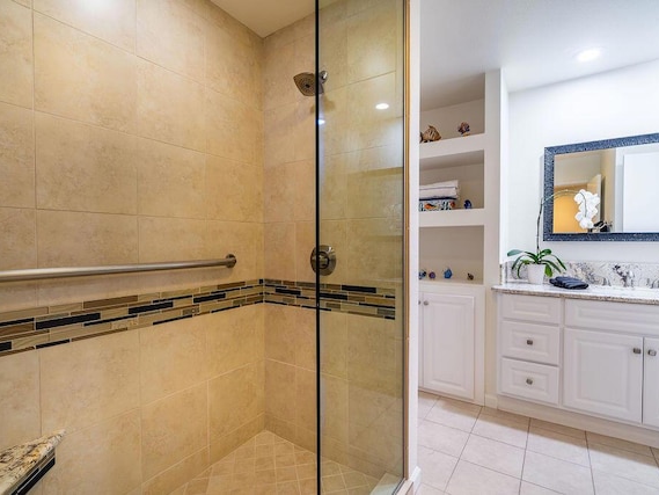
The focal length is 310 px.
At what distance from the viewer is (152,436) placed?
4.15 ft

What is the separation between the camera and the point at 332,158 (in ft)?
3.13

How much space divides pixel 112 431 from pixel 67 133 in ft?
3.56

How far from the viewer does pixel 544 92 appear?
2.22 metres

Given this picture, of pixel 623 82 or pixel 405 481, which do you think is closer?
pixel 405 481

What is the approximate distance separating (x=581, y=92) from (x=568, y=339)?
65.9 inches

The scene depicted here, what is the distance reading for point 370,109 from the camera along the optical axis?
112 centimetres

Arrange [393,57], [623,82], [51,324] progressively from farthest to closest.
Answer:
1. [623,82]
2. [393,57]
3. [51,324]

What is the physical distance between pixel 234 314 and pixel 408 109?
129cm

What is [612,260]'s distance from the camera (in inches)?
80.0

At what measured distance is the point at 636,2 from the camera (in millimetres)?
1422

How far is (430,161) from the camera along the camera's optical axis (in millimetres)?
2384

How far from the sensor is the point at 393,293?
4.08ft

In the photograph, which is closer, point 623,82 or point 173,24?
point 173,24

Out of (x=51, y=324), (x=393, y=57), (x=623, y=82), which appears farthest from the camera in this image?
(x=623, y=82)

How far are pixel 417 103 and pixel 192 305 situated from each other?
4.49 ft

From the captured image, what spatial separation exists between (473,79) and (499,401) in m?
2.20

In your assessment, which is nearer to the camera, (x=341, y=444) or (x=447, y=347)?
(x=341, y=444)

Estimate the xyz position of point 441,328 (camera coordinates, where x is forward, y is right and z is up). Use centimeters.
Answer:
(218, 80, -58)

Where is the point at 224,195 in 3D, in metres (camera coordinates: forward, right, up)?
(1.55, -0.53, 0.26)

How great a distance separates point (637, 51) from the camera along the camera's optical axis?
1.81 m

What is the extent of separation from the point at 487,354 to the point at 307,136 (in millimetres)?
1817

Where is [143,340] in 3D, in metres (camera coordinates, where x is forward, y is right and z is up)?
(1.24, -0.76, -0.37)
